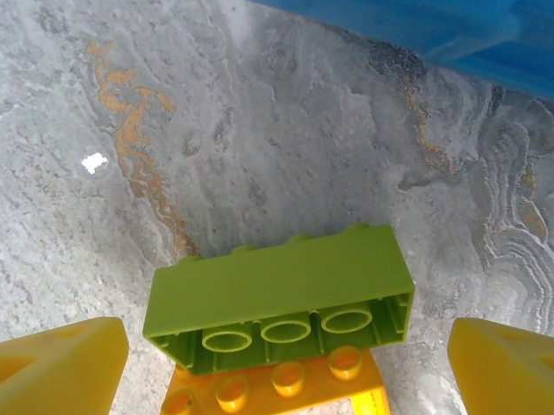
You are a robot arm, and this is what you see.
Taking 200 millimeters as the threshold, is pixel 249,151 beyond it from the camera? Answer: No.
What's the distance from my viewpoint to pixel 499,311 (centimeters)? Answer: Roughly 11.4 centimeters.
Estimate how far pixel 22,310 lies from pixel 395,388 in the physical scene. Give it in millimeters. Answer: Roughly 136 millimeters.
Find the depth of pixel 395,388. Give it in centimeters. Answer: Roughly 12.5 centimeters.
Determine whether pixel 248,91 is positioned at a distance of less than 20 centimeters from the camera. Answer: Yes.
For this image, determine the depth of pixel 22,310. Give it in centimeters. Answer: Roughly 12.0 centimeters.
